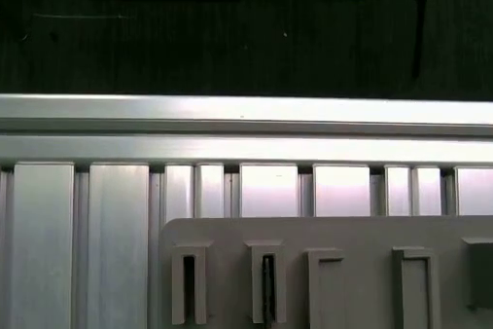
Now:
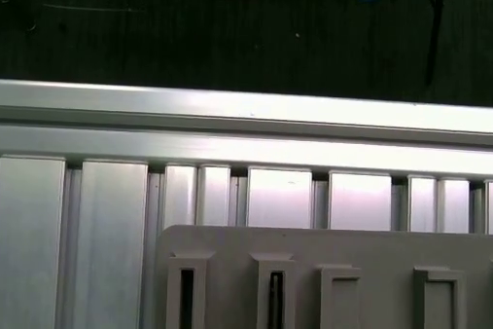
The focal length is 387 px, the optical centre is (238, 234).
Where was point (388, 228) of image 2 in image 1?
[368, 213]
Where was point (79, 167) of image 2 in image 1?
[86, 171]
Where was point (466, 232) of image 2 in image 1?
[438, 214]
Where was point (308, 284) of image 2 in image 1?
[297, 266]
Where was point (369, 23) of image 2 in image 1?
[355, 20]
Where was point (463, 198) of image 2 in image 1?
[435, 184]
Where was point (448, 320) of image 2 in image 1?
[424, 293]
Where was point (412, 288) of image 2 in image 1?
[391, 266]
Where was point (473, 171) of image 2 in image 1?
[443, 159]
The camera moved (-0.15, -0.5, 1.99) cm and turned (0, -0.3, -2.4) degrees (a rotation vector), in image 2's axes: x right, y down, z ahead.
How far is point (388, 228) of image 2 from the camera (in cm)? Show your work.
Match in image 1: (368, 213)
Lens distortion: small
Corrected for the turn = (368, 213) rotated by (0, 0.3, 2.4) degrees = (371, 218)
Shift in x = 371 - 388 = -17 px
Pixels from centre = 371 - 238 = 133 px
Depth = (focal length × move right - pixels from centre × move ahead) / shift = (387 × (-0.15) - 133 × 1.99) / (-17) = (-58.05 - 264.67) / (-17) = -322.72 / (-17) = 19.0 cm
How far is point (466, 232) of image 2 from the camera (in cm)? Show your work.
Match in image 1: (438, 214)
Lens distortion: small
Corrected for the turn = (438, 214) rotated by (0, 0.3, 2.4) degrees = (441, 222)
Shift in x = 441 - 466 = -25 px
Pixels from centre = 441 - 238 = 203 px
Depth = (focal length × move right - pixels from centre × move ahead) / shift = (387 × (-0.15) - 203 × 1.99) / (-25) = (-58.05 - 403.97) / (-25) = -462.02 / (-25) = 18.5 cm
